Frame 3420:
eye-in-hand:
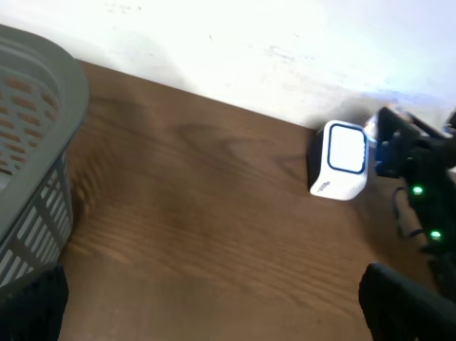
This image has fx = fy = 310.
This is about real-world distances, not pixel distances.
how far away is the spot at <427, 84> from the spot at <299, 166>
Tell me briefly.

Best guess: 24.9 cm.

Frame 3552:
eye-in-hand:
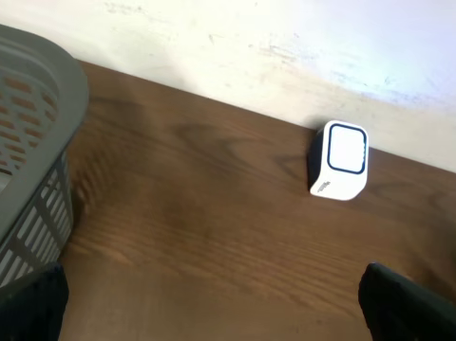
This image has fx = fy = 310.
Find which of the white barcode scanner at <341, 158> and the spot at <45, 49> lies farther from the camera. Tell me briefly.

It's the white barcode scanner at <341, 158>.

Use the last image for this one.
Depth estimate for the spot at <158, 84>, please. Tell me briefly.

Close to 61.7 cm.

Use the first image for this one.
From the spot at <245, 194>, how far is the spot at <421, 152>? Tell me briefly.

Looks like 26.6 cm.

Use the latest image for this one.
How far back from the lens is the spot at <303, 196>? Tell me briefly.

Around 57.2 cm.

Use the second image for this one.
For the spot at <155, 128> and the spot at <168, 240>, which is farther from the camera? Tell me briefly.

It's the spot at <155, 128>.

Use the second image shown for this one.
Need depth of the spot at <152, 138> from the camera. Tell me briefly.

Approximately 55.1 cm.

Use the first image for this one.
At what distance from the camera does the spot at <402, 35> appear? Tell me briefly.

That's 46.5 cm.

